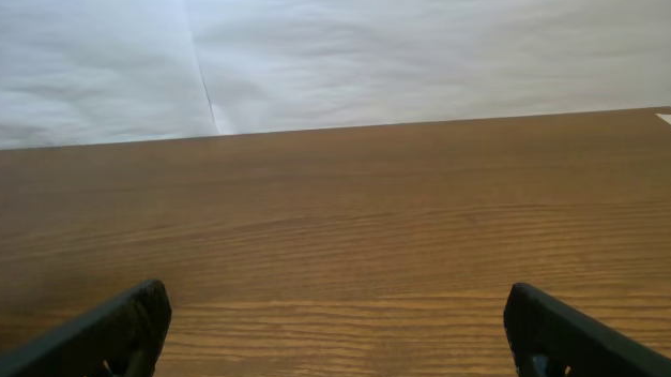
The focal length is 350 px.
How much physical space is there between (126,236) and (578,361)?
0.456m

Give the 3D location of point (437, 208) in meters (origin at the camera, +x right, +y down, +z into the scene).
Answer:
(0.121, 0.024, 0.415)

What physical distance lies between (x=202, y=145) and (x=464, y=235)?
467mm

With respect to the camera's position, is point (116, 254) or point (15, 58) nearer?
point (116, 254)

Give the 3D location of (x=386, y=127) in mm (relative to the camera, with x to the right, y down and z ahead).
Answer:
(91, -107, 624)

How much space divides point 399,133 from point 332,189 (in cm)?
20.0

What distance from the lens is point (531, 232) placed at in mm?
368

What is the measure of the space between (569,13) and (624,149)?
0.220m

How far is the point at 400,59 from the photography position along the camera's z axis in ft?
1.881

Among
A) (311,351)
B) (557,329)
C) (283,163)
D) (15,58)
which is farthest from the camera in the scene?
(15,58)

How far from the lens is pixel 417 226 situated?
391 millimetres

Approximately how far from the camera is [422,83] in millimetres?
594

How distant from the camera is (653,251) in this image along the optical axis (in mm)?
334

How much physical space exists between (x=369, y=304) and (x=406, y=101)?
16.12 inches

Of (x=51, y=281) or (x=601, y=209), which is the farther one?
(x=601, y=209)

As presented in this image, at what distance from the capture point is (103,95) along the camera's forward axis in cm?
61.2

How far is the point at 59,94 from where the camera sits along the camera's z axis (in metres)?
0.611

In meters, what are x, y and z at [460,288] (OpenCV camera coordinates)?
(0.112, 0.090, 0.312)

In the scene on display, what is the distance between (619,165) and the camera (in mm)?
469

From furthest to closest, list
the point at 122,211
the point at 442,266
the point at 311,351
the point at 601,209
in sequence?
the point at 122,211 > the point at 601,209 > the point at 442,266 > the point at 311,351

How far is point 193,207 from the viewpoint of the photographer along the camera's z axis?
17.94 inches

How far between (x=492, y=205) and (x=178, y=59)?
52.9cm
